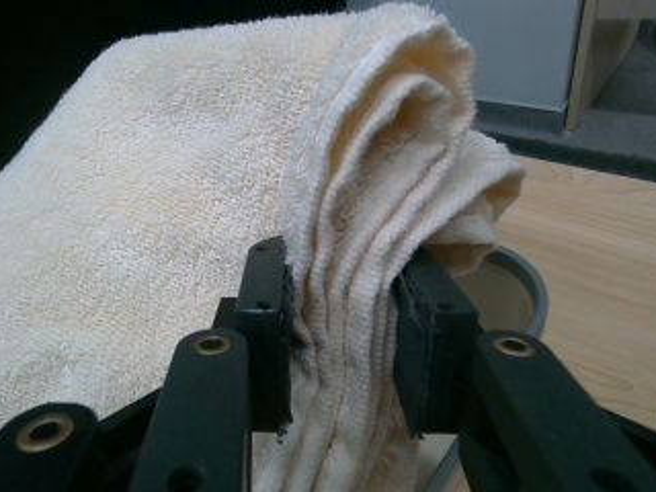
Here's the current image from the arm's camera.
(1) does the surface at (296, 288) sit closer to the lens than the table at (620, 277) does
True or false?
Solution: True
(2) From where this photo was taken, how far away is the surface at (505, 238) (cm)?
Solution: 36.4
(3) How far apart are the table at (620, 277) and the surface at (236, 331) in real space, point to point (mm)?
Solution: 326
